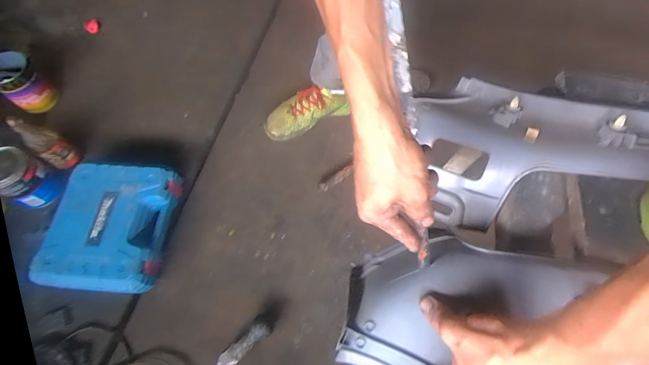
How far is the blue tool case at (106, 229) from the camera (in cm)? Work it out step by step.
Endpoints: (29, 278), (180, 177)
True span: about 41.4 cm
Apparent span = sqrt((180 - 29)^2 + (278 - 177)^2) = 182 px
Focal length: about 340 px
Depth = focal length * true span / apparent span = 340 * 41.4 / 182 = 77.3 cm
